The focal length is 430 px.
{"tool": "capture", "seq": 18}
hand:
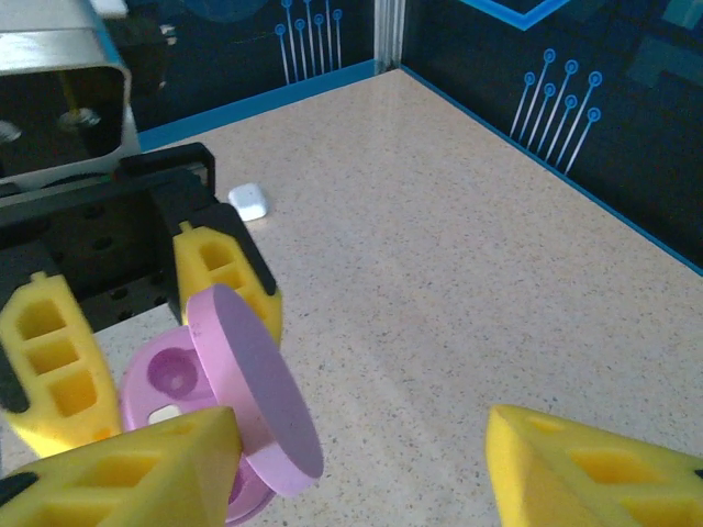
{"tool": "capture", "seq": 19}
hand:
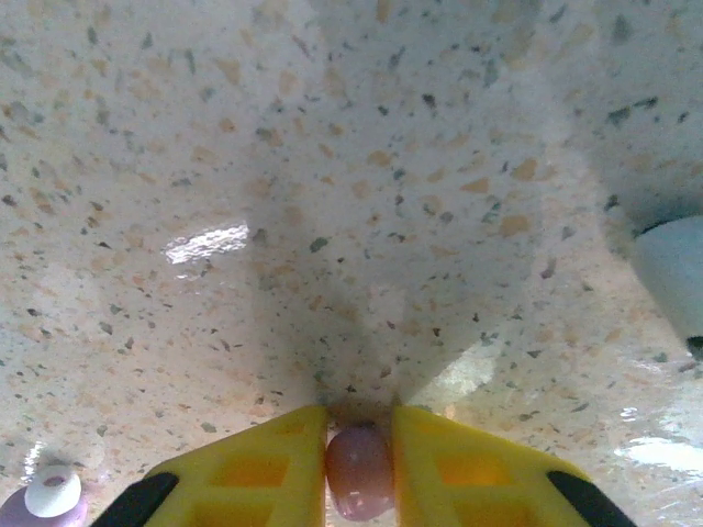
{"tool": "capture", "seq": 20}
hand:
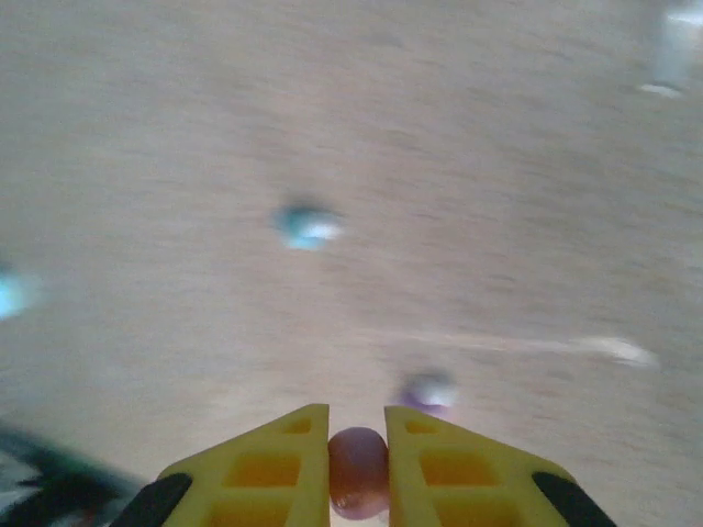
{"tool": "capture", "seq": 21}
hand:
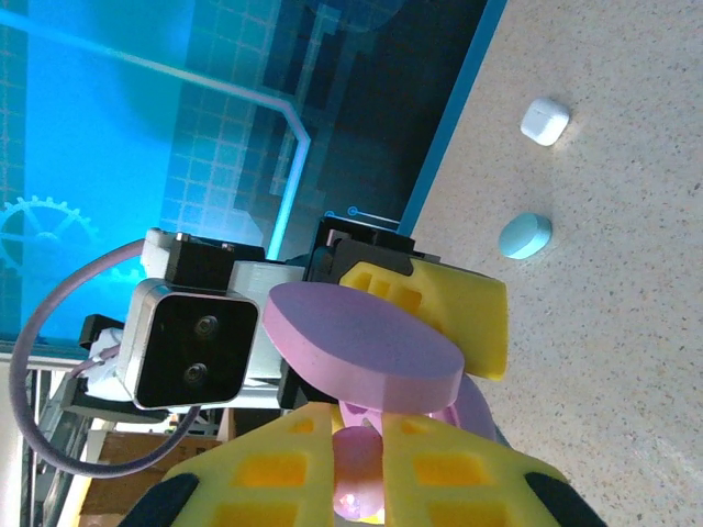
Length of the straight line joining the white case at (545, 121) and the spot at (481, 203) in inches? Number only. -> 5.5
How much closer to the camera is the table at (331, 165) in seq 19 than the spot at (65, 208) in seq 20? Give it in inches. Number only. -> 10.0
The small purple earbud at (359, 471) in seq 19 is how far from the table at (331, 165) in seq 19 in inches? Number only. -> 2.3
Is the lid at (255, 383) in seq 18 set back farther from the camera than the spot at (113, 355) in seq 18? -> No.
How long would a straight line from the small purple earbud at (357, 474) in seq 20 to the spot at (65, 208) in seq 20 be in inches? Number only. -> 12.9
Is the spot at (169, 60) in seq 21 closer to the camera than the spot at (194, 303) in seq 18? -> No.
